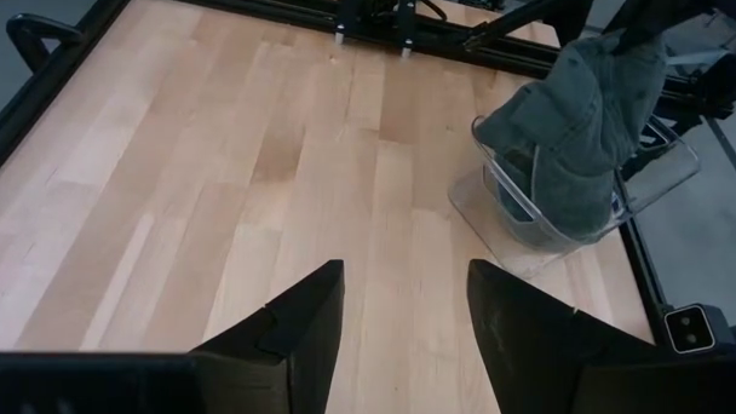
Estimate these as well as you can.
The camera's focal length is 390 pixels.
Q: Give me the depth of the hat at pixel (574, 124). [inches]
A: Approx. 13.2 inches
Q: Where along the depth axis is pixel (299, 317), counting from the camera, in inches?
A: Approx. 2.8 inches
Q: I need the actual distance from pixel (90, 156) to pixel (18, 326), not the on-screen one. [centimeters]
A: Approx. 18.8 centimeters
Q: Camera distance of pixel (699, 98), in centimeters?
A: Approx. 70.7 centimeters
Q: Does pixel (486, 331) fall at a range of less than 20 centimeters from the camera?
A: Yes
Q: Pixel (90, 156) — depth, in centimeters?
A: Approx. 43.1 centimeters
